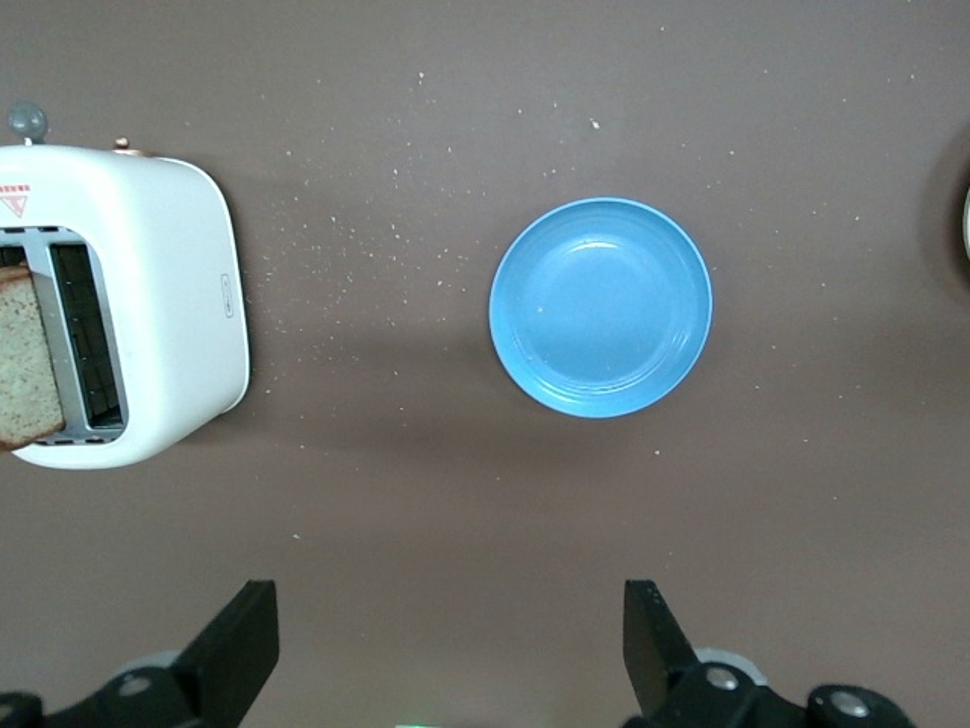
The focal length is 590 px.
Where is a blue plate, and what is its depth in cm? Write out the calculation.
Pixel: (600, 304)
Opposite edges: (490, 307), (711, 307)
Size in the image = 711 - 490 = 221 px
True size ~ 19.7 cm
Depth = focal length * true size / size in the image = 590 * 19.7 / 221 = 52.6 cm
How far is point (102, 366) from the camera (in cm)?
42.0
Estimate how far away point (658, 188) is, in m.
0.52
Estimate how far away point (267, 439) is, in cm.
58.5
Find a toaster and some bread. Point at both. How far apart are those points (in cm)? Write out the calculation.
Toaster: pixel (123, 235), depth ~ 38.0 cm
Bread: pixel (32, 416), depth ~ 38.3 cm
Offset in the image plane ~ 13.3 cm
Depth offset = 38.3 - 38.0 = 0.3 cm
Total distance = sqrt(offset in the image plane**2 + depth offset**2) = sqrt(13.3**2 + 0.3**2) = 13.3 cm
